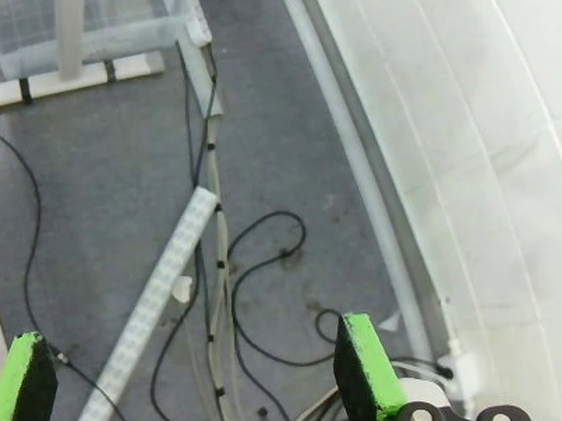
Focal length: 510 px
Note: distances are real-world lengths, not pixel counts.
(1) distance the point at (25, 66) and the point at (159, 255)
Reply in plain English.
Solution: It comes to 58 cm.
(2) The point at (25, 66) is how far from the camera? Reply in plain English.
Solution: The camera is 110 cm from the point at (25, 66).
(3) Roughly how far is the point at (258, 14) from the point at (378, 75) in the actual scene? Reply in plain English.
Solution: It comes to 42 cm.
